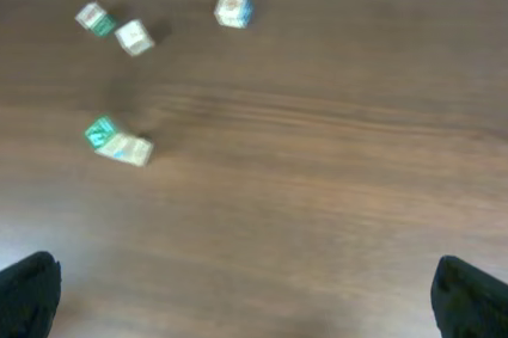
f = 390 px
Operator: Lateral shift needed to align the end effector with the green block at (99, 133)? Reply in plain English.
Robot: 0.16 m to the left or so.
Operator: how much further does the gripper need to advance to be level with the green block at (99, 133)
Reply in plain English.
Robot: 0.32 m along the approach axis.
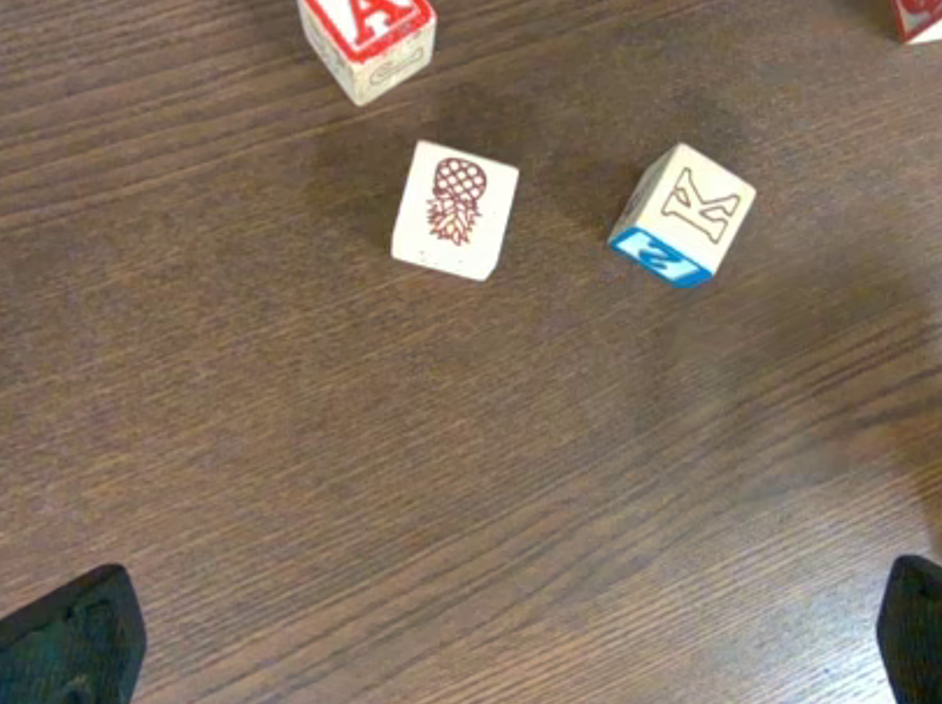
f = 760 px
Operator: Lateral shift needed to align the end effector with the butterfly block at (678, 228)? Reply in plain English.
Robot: 0.05 m to the right or so.
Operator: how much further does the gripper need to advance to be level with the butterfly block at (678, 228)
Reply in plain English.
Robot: 0.15 m along the approach axis.
